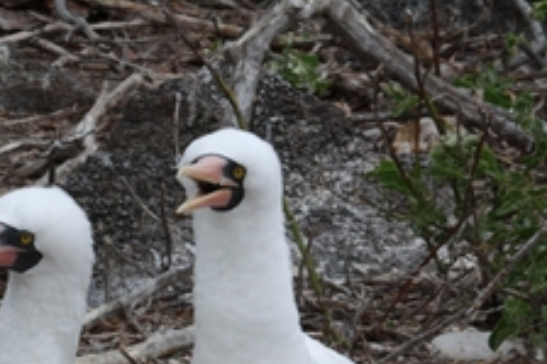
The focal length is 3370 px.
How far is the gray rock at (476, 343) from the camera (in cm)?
1100.3
